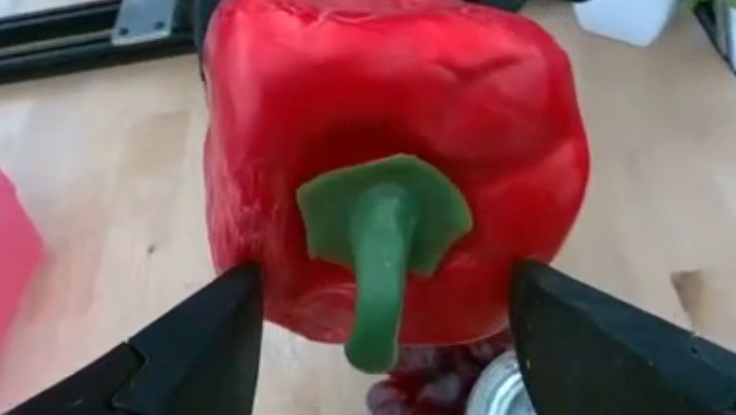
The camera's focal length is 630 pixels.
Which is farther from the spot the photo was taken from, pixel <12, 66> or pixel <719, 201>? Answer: pixel <12, 66>
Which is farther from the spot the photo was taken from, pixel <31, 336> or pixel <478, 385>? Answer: pixel <31, 336>
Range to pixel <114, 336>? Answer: 35.3 centimetres
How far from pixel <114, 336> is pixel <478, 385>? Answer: 20.6 centimetres
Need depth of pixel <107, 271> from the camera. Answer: 38.0 centimetres
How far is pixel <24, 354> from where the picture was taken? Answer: 35.3 centimetres
